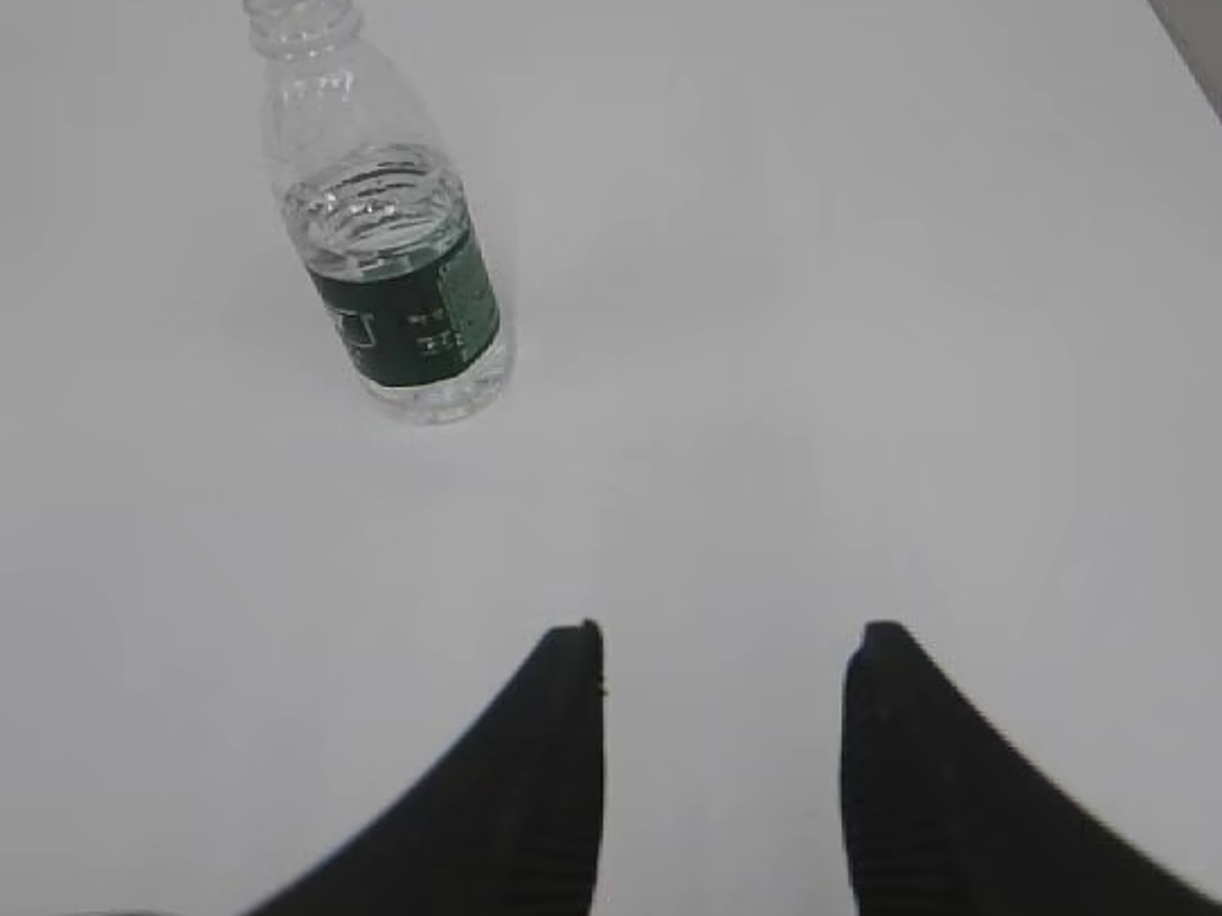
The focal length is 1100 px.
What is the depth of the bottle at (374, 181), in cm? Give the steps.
Real size ≈ 5.6 cm
Opposite edges: (287, 224), (441, 149)
Size in pixels = √((441 − 287)² + (224 − 149)²) = 171 px
Distance from the camera = focal length × real size ÷ size in pixels = 1100 × 5.6 ÷ 171 = 36.0 cm
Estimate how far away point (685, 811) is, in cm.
33.5
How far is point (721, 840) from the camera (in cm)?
32.9
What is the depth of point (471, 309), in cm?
40.5
